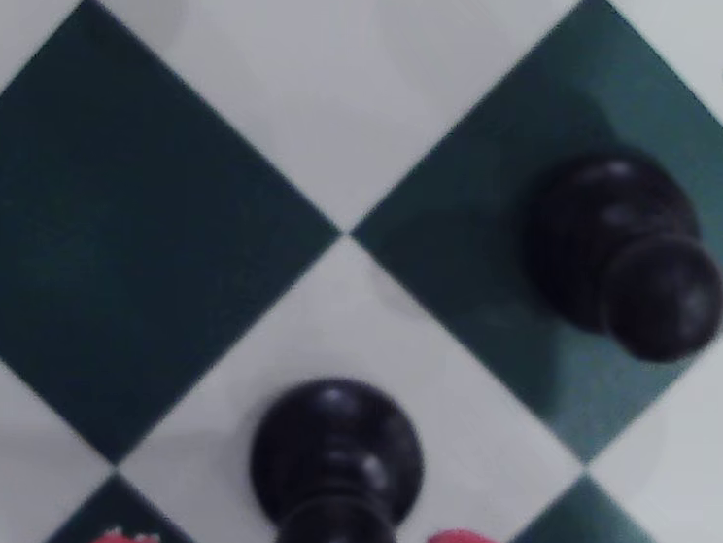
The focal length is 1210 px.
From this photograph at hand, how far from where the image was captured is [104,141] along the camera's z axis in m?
0.12

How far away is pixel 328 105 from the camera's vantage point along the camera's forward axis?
4.89 inches

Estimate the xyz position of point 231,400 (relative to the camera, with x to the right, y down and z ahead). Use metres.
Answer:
(-0.014, 0.014, 0.130)

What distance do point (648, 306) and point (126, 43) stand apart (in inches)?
2.39

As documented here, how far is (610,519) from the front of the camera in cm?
13.3

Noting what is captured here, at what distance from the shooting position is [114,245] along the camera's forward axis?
127 millimetres

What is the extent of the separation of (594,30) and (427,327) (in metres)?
0.04

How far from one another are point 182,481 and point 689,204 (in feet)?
0.21

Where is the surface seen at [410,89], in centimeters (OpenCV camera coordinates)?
(0.5, -1.9, 12.4)

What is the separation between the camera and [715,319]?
99 millimetres

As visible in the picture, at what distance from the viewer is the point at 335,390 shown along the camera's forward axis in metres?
0.13

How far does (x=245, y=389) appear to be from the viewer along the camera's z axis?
0.13 m

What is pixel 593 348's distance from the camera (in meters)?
0.13

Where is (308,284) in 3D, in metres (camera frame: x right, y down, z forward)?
(-0.006, 0.001, 0.128)

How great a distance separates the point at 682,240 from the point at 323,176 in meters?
0.04

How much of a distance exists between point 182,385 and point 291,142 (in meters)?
0.03

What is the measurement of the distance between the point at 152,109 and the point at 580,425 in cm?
5.8

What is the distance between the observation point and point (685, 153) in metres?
0.12
